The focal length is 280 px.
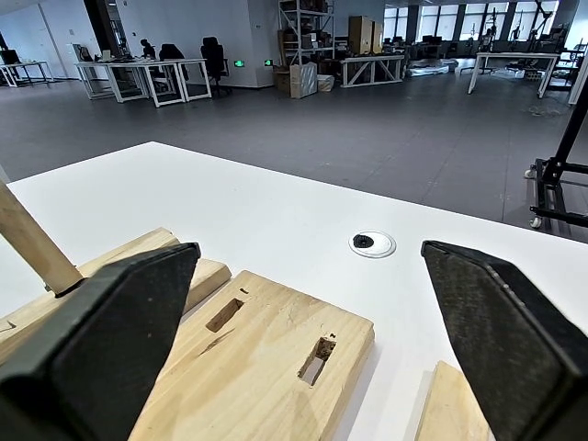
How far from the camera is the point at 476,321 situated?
2.78 inches

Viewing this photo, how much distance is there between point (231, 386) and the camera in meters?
0.19

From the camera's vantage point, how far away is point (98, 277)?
6.5 centimetres

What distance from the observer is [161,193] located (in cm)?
51.4

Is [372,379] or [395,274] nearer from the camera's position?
[372,379]

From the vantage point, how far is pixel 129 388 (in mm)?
63

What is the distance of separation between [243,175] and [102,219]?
0.25 meters

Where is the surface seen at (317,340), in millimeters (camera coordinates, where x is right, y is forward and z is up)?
(9, 217, -82)

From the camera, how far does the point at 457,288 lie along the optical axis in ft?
0.26

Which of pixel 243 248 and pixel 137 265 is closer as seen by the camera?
pixel 137 265

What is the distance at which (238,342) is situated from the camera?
0.721 ft

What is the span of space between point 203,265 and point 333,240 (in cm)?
16.4

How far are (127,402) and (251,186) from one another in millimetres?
479

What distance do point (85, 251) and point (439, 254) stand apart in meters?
0.44

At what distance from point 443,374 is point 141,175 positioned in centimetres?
63.4

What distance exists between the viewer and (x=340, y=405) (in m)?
0.19

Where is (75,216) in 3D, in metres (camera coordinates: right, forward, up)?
(-0.373, 0.454, 0.030)

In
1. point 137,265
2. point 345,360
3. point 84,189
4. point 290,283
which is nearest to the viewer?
point 137,265

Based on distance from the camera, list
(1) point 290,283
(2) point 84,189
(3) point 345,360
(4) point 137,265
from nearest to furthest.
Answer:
(4) point 137,265, (3) point 345,360, (1) point 290,283, (2) point 84,189

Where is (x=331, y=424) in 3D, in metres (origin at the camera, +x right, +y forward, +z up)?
(0.016, 0.176, -0.119)

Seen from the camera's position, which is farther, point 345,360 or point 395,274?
point 395,274

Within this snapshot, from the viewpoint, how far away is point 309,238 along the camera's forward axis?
37.7 cm

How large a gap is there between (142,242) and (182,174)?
0.27m
